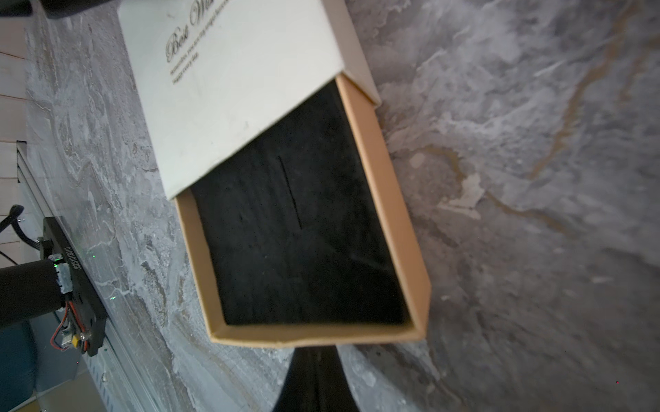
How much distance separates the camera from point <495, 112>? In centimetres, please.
7
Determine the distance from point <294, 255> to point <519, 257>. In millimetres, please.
71
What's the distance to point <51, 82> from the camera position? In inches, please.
11
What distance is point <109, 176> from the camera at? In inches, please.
9
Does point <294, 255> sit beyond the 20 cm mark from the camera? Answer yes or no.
no
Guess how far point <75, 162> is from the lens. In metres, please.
0.26
